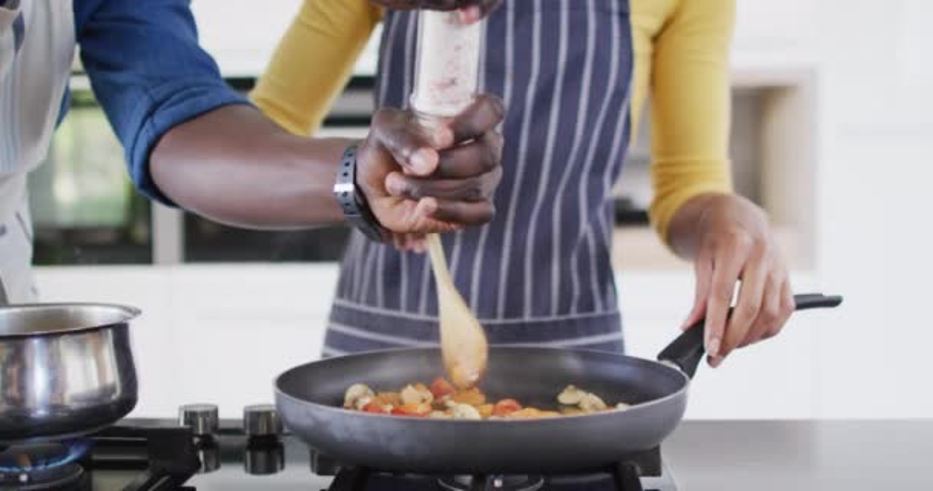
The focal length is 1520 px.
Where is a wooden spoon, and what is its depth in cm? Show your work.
Pixel: (458, 326)
Opposite edges: (431, 233), (473, 385)
Size in the image = sqrt((473 - 431)^2 + (385 - 233)^2) = 158 px
True size ≈ 11.9 cm
Depth = focal length * true size / size in the image = 1520 * 11.9 / 158 = 114.5 cm
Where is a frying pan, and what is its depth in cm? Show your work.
Pixel: (496, 438)
Opposite edges: (284, 424), (841, 299)
Size in the image = sqrt((841 - 284)^2 + (424 - 299)^2) = 571 px
True size ≈ 35.2 cm
Depth = focal length * true size / size in the image = 1520 * 35.2 / 571 = 93.7 cm
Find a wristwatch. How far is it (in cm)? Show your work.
Pixel: (356, 198)
Opposite edges: (344, 152), (376, 241)
Size in the image = sqrt((376 - 344)^2 + (241 - 152)^2) = 95 px
True size ≈ 6.8 cm
Depth = focal length * true size / size in the image = 1520 * 6.8 / 95 = 108.8 cm
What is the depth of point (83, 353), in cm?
94.4
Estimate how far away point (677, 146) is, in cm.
149.4
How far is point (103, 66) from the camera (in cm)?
124.8
